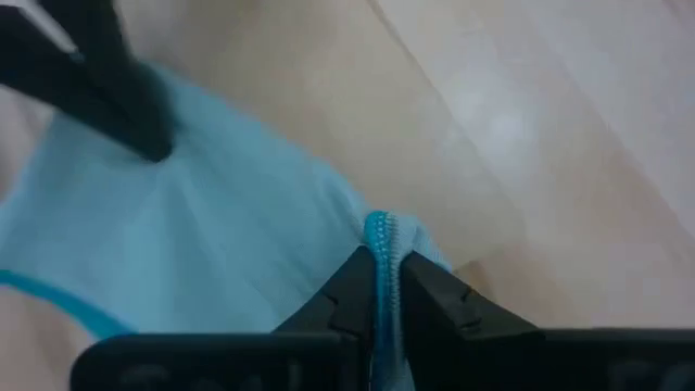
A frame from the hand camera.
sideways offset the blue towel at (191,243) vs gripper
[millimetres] left by 77
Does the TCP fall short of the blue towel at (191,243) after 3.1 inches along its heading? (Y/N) N.
